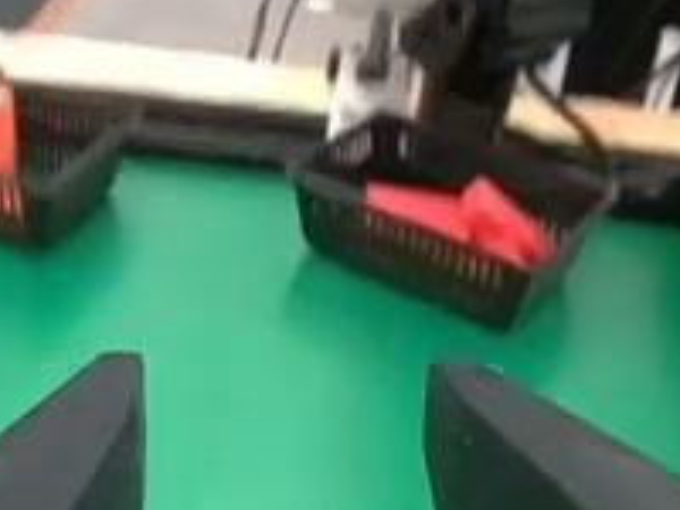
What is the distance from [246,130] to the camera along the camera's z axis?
74.5cm

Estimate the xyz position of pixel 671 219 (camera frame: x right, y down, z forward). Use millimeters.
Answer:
(201, -23, 714)

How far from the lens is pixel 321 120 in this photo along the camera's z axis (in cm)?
75.7

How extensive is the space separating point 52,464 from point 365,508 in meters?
0.41

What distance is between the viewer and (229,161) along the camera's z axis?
2.349 feet

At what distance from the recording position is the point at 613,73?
103.7 cm

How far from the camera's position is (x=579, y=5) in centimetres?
68.0

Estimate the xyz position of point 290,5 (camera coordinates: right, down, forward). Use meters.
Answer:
(-0.153, -0.731, 3.210)

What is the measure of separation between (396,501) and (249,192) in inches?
10.44

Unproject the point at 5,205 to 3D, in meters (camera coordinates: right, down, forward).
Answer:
(-0.186, -0.027, 0.591)

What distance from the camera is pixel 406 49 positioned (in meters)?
0.70

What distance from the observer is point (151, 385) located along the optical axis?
0.53 meters

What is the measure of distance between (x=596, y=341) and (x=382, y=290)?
0.11 meters

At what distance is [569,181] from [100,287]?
26.9cm

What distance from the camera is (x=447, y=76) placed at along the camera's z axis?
27.46 inches

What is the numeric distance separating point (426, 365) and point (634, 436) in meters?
0.10

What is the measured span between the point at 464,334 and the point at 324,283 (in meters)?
0.08

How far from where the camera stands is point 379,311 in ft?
1.97
